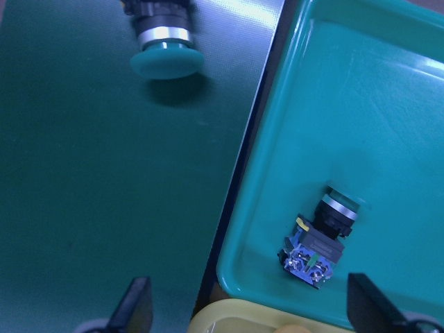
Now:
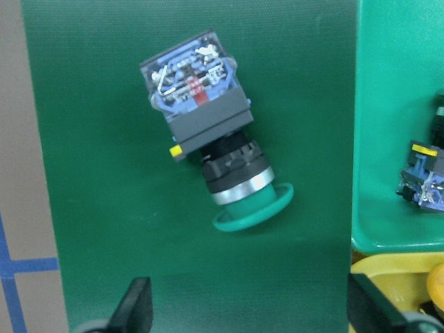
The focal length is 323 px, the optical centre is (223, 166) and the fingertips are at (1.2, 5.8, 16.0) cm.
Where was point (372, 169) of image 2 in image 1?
[262, 227]
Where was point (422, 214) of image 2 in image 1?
[293, 280]
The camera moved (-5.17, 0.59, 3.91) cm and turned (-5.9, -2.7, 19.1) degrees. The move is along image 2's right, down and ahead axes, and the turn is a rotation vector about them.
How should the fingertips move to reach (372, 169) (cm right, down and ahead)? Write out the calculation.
Match in image 1: (262, 227)
Lens distortion: small
With the camera's turn undone = (262, 227) rotated by (5.9, 2.7, -19.1) degrees = (289, 176)
Shift in x = 289 - 372 = -83 px
Pixels from centre = 289 - 223 = 66 px
Depth = (focal length * move right - pixels from centre * move ahead) / shift = (323 * (-5.17) - 66 * 3.91) / (-83) = (-1669.91 - 258.06) / (-83) = -1927.97 / (-83) = 23.2 cm
Right of the camera = (x - centre x) * depth / focal length = (372 - 223) * 23.2 / 323 = 10.7 cm
Down from the camera = (y - centre y) * depth / focal length = (169 - 166) * 23.2 / 323 = 0.2 cm
From the fingertips = (right, down, depth) - fingertips = (10.7, 0.2, 23.2) - (1.2, 5.8, 16.0) = (9.5, -5.6, 7.2) cm
Between the fingers? no
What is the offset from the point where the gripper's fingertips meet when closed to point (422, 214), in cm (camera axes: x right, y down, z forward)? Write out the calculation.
Match in image 1: (293, 280)
Lens distortion: small
With the camera's turn undone = (293, 280) rotated by (5.9, 2.7, -19.1) degrees = (335, 215)
Shift in x = 335 - 422 = -87 px
Pixels from centre = 335 - 223 = 112 px
Depth = (focal length * move right - pixels from centre * move ahead) / shift = (323 * (-5.17) - 112 * 3.91) / (-87) = (-1669.91 - 437.92) / (-87) = -2107.83 / (-87) = 24.2 cm
Right of the camera = (x - centre x) * depth / focal length = (422 - 223) * 24.2 / 323 = 14.9 cm
Down from the camera = (y - centre y) * depth / focal length = (214 - 166) * 24.2 / 323 = 3.6 cm
From the fingertips = (right, down, depth) - fingertips = (14.9, 3.6, 24.2) - (1.2, 5.8, 16.0) = (13.7, -2.2, 8.2) cm
Between the fingers? no
